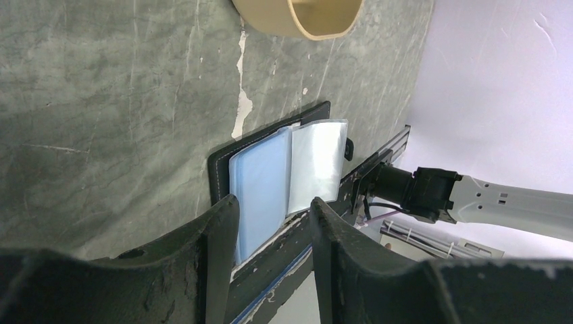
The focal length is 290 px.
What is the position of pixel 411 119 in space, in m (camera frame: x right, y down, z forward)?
(0.328, -0.115, 0.755)

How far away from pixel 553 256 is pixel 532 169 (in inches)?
8.69

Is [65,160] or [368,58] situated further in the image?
[368,58]

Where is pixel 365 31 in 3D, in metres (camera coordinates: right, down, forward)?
(0.092, -0.151, 0.331)

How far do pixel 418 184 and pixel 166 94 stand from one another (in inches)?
17.52

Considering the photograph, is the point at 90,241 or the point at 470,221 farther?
the point at 470,221

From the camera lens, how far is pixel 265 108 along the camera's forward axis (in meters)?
0.216

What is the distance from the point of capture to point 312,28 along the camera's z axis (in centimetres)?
18.2

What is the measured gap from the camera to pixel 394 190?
50.7cm

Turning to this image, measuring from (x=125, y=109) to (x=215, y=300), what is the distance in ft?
0.301

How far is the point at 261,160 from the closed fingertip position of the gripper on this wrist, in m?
0.068

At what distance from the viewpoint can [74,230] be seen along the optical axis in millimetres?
126

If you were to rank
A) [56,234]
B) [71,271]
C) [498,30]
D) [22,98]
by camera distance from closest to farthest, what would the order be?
[71,271]
[22,98]
[56,234]
[498,30]

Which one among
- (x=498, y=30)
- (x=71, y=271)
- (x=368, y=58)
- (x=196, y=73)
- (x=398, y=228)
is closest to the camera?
(x=71, y=271)

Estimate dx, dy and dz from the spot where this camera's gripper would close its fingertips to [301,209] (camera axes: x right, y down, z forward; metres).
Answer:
(0.021, 0.028, 0.139)

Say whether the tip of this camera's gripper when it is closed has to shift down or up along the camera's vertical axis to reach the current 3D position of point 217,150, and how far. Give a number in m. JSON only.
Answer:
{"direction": "up", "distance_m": 0.026}

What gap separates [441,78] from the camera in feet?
2.262

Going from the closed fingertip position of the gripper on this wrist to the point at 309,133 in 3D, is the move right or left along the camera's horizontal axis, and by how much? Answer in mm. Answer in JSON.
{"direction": "right", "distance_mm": 26}

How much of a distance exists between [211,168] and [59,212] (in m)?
0.081

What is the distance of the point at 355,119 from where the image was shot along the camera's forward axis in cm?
39.0

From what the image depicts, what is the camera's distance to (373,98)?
42.8 centimetres

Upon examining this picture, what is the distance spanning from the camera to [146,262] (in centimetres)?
6.6

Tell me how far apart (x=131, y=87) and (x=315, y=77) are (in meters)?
0.172

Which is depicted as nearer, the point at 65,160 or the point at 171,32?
the point at 65,160

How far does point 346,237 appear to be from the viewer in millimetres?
89

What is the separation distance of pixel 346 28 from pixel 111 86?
0.146 metres

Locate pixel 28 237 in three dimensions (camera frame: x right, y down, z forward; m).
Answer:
(-0.100, 0.029, 0.112)
